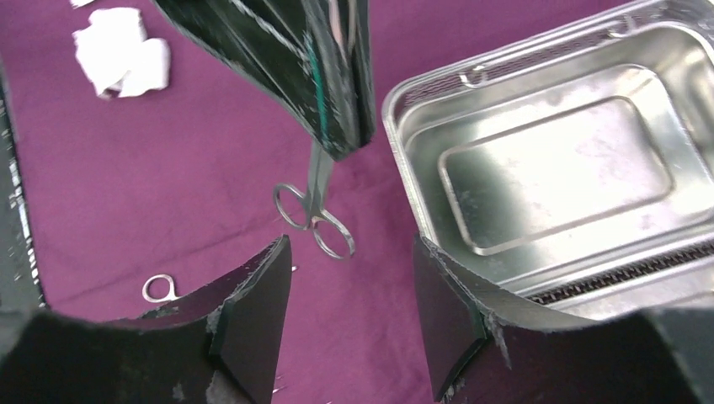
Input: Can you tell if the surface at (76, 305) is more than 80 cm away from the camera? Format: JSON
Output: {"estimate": false}
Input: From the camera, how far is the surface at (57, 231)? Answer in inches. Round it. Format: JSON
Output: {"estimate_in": 14}
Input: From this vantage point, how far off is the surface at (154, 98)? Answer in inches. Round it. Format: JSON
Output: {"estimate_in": 14}
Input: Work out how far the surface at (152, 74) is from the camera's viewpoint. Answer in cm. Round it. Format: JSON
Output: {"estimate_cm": 35}
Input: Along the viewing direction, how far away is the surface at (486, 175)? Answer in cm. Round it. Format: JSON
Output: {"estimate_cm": 31}
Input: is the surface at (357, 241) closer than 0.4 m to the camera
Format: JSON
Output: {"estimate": true}
